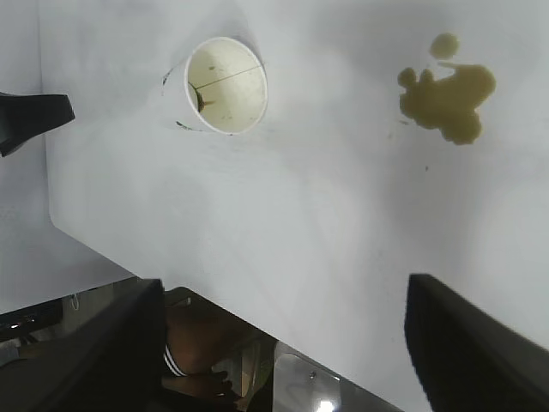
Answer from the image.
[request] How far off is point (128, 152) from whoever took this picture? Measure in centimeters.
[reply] approx. 56.1 cm
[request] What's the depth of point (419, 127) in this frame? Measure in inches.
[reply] approx. 12.7 in
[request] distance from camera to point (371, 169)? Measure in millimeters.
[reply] approx. 349 mm
